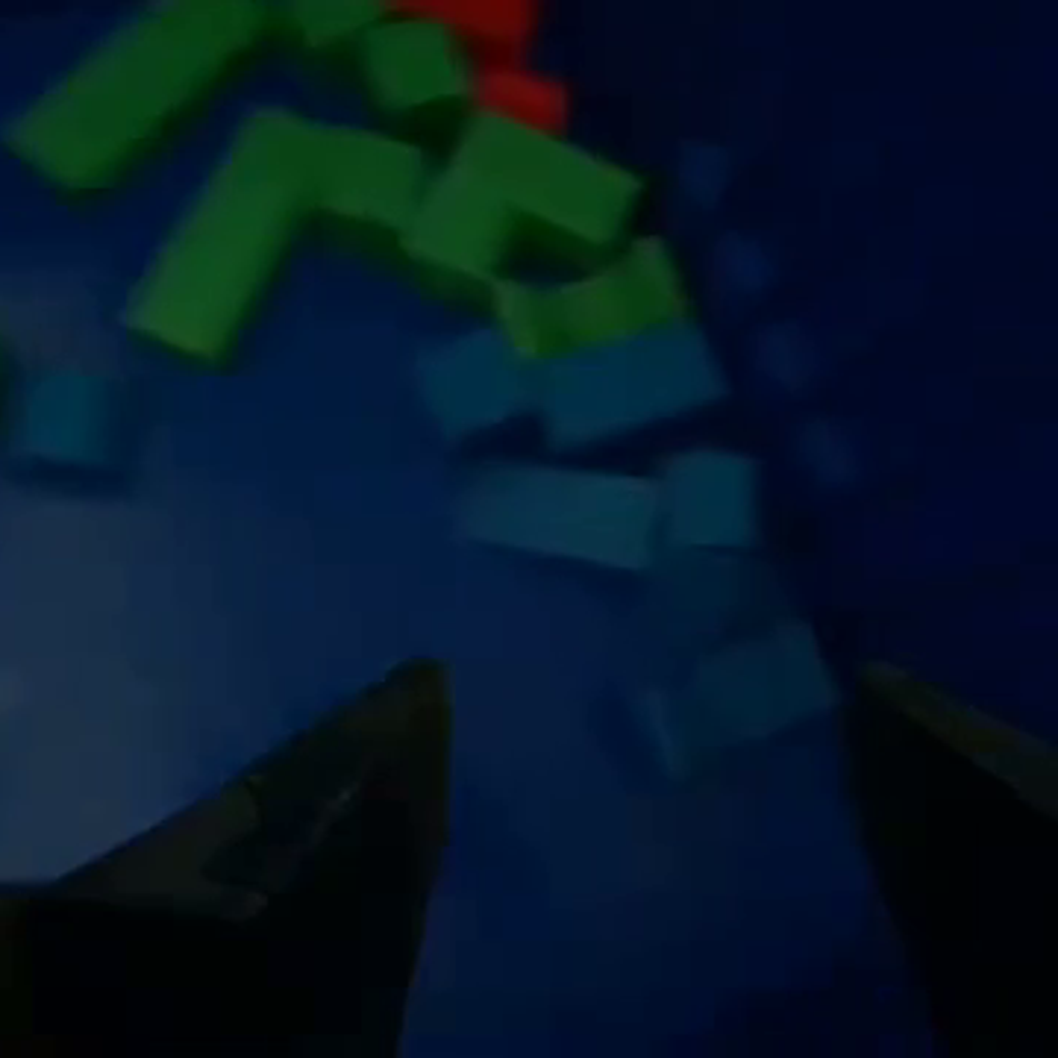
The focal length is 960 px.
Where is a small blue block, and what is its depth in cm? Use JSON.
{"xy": [553, 512], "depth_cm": 29.2}
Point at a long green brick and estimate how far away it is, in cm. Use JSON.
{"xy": [201, 292], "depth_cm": 28.7}
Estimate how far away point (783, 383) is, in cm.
27.2
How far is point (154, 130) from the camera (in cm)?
30.0
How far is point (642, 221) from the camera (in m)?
0.31
